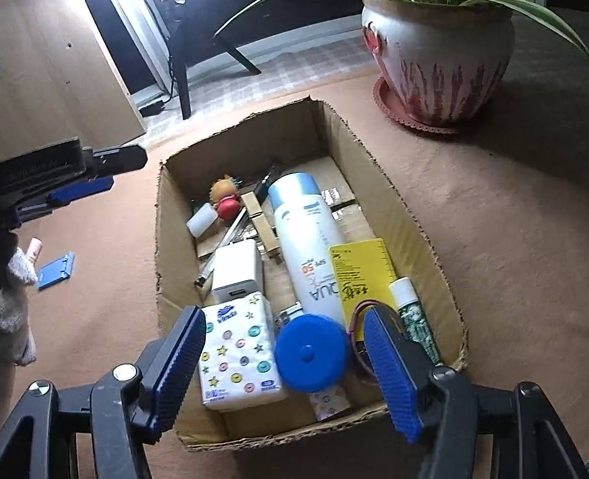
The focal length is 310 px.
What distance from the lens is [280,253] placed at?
0.865 feet

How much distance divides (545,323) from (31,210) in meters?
0.41

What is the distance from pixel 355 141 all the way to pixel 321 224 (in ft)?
0.23

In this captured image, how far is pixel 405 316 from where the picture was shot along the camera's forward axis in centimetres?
19.1

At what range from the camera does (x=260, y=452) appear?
0.601 feet

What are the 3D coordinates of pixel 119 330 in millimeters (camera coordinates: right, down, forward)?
(-171, 91, 265)

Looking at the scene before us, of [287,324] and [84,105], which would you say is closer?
[287,324]

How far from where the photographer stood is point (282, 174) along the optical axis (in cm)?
31.3

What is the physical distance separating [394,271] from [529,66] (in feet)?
1.44

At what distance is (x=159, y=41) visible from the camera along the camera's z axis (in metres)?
0.44

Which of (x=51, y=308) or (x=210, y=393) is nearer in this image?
(x=210, y=393)

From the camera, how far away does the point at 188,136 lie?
1.344 ft

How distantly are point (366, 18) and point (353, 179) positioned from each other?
0.16 m

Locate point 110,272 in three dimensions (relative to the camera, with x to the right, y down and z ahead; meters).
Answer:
(-0.207, 0.038, 0.309)

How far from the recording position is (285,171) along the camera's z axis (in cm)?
31.4

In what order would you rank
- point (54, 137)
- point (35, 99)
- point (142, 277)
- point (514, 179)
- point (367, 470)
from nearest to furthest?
point (367, 470), point (514, 179), point (142, 277), point (35, 99), point (54, 137)

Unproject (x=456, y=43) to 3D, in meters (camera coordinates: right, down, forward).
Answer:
(0.135, -0.158, 0.194)

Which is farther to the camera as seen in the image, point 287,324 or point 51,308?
point 51,308

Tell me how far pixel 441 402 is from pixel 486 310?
0.17 meters

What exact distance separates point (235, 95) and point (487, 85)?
36.5 cm

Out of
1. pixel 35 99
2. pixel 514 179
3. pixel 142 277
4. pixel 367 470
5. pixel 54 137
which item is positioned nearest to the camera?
pixel 367 470

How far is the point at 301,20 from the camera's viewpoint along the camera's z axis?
1.637 ft

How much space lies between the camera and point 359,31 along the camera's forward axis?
49.6 centimetres
